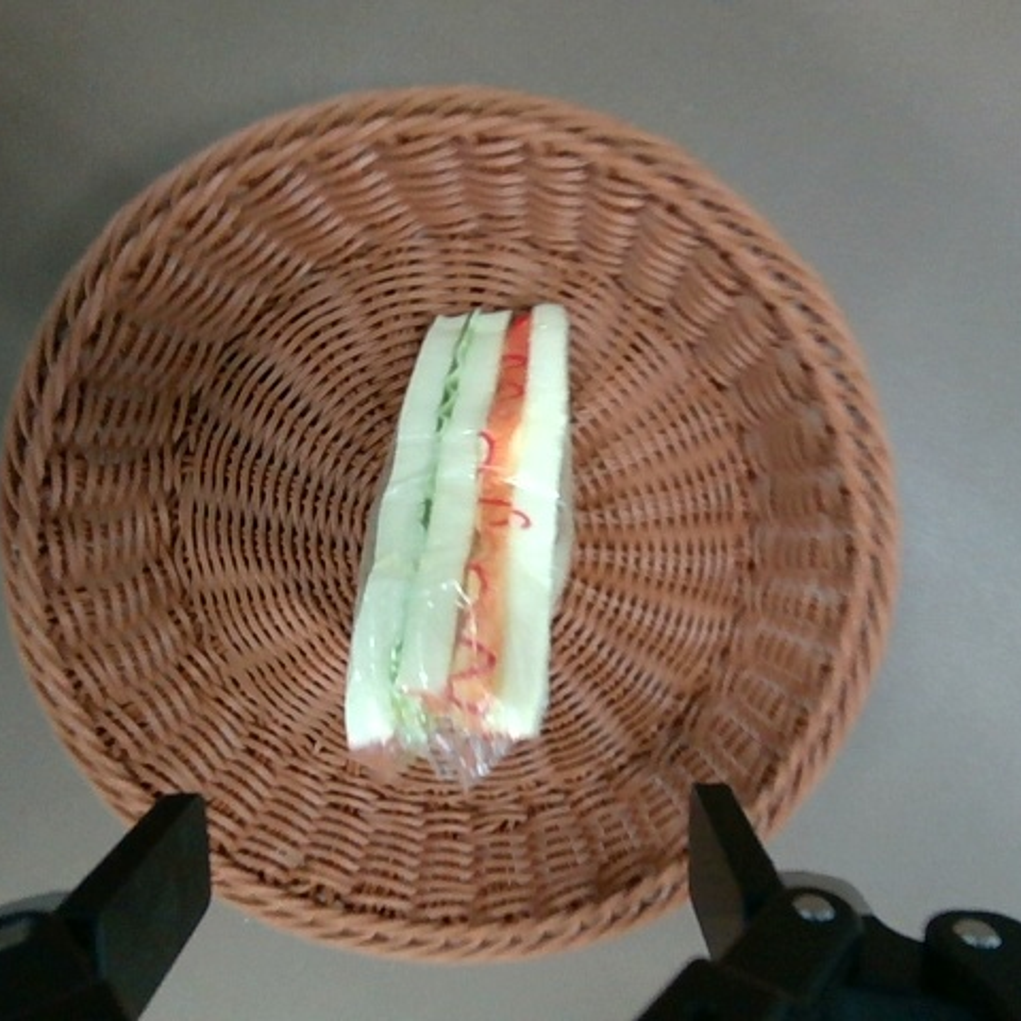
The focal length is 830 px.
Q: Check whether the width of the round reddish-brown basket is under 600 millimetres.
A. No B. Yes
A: B
